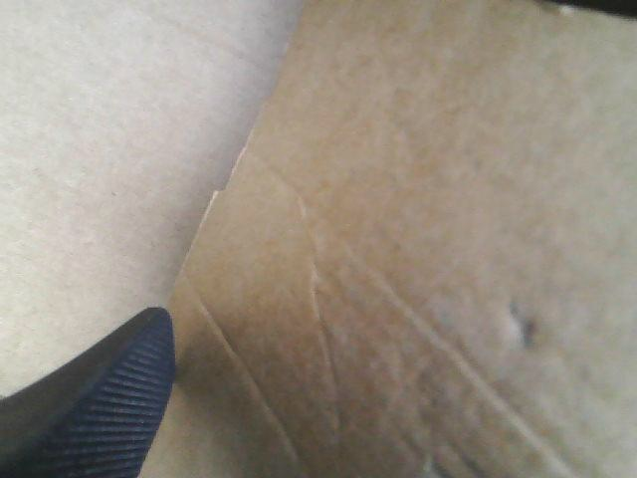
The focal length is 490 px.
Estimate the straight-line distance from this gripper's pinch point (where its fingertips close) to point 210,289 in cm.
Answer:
3.3

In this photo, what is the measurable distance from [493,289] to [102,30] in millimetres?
132

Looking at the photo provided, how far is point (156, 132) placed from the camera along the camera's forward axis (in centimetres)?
15.3

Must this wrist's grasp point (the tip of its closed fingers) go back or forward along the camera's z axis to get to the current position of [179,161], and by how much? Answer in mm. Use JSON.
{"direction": "forward", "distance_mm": 33}

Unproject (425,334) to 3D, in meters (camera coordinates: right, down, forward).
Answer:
(0.018, 0.020, 0.083)

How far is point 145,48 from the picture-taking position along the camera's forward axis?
0.146 metres

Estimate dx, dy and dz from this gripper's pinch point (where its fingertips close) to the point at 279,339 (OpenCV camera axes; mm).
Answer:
(-9, -6, -18)

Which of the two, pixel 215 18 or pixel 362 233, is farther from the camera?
pixel 215 18

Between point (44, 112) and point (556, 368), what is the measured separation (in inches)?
6.09

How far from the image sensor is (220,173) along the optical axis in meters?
0.155

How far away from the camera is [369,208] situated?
0.098 m

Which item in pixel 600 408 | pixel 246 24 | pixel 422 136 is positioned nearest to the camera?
pixel 600 408

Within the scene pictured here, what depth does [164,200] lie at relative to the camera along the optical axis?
0.159 meters

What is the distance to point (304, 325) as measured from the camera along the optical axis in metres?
0.101

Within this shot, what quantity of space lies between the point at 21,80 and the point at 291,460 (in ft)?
0.443

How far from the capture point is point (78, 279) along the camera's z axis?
169 millimetres

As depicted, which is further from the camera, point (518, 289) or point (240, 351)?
point (240, 351)

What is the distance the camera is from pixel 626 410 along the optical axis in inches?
2.49

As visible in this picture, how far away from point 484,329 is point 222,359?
0.210 feet

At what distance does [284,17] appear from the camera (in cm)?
14.1

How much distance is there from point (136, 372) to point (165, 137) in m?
0.078

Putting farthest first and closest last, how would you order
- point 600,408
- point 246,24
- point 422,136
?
point 246,24, point 422,136, point 600,408

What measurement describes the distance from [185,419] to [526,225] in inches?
3.57

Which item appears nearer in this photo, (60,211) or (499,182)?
(499,182)

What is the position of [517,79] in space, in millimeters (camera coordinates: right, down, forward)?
(34, -24, 85)

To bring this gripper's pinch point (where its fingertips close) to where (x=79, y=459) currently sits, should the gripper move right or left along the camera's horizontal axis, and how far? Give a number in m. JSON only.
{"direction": "left", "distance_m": 0.039}

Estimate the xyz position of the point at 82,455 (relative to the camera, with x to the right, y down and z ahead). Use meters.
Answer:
(-0.037, 0.038, 0.079)
